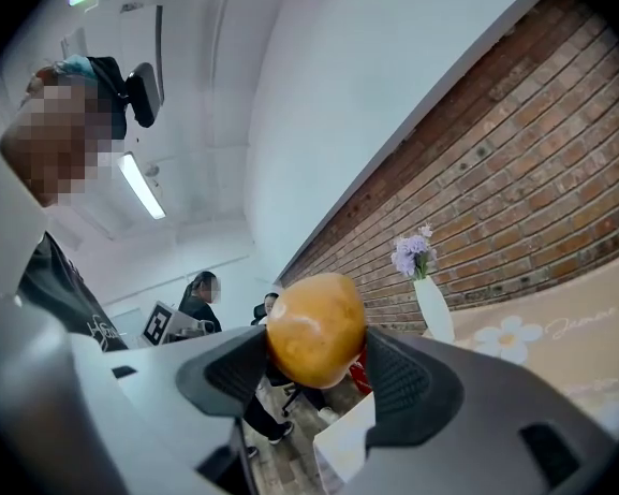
The surface at 189,263 and the surface at 306,221 sit about 276 centimetres from each other.
The surface at 172,267 and the surface at 315,209 sit about 311 centimetres from each other.
The surface at 219,301 and the surface at 260,332 sit about 319 centimetres from each other.
In terms of distance to the camera, between the surface at 189,263 and the surface at 315,209 the larger belongs to the surface at 189,263.
The camera is separated from the surface at 306,221 by 123 centimetres.
